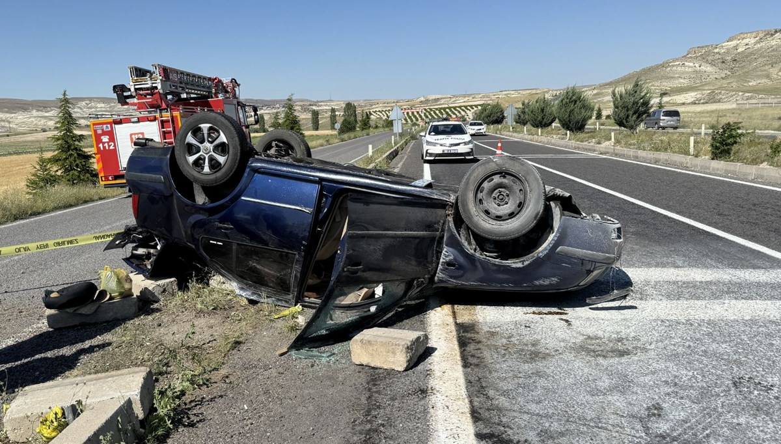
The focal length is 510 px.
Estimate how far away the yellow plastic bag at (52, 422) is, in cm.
251.8
